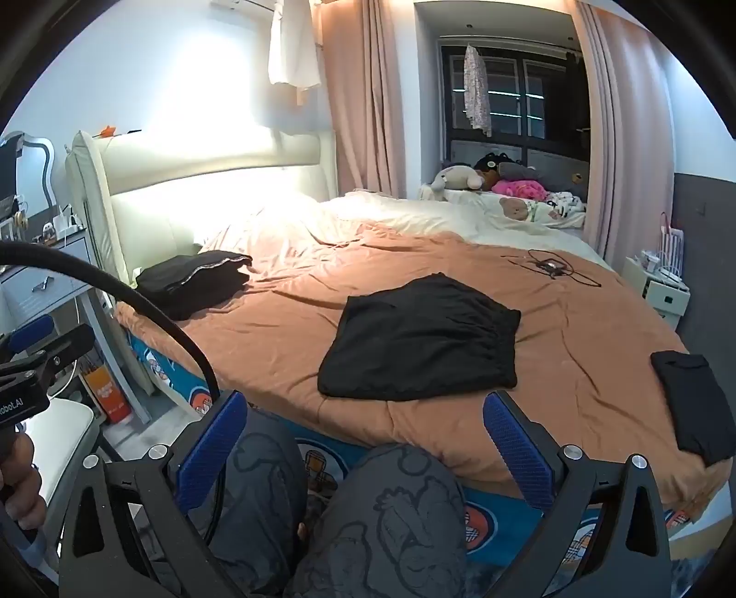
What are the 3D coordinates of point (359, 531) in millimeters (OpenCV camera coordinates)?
(-3, 188, 202)

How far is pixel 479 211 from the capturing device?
1246 millimetres

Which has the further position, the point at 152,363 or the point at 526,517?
the point at 152,363

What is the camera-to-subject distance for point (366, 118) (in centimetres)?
149.6

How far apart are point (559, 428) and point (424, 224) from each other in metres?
0.903

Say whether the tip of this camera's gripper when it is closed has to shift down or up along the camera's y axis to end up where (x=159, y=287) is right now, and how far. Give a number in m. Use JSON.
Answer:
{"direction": "up", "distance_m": 0.093}

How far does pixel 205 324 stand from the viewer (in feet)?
1.833

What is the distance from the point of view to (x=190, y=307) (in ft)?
1.925

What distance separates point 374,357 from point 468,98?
7.520 feet

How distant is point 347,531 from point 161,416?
1.010 m

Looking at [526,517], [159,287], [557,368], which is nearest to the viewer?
[526,517]

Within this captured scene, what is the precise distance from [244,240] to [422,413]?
2.564 feet

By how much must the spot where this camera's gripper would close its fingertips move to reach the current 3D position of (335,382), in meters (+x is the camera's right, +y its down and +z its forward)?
(-0.036, 0.056, 0.249)

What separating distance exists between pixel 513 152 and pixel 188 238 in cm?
262.2

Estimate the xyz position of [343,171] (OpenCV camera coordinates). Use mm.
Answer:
(-119, -905, 1724)

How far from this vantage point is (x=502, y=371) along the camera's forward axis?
37.3 cm

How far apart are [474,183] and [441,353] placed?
1332 mm

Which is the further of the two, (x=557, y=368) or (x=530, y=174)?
(x=530, y=174)

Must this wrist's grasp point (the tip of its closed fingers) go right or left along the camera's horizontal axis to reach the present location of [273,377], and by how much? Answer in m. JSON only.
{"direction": "left", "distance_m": 0.133}

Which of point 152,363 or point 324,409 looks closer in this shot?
point 324,409

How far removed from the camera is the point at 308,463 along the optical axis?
0.442 meters

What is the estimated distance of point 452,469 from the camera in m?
0.296

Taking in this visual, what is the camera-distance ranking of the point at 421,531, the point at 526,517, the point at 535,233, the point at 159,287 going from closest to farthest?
the point at 421,531
the point at 526,517
the point at 159,287
the point at 535,233

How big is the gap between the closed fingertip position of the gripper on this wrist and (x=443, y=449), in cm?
22.6

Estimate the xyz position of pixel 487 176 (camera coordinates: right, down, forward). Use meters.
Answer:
(0.762, -0.827, 1.518)

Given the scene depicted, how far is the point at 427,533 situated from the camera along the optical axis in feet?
0.630

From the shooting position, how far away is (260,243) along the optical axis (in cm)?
88.0
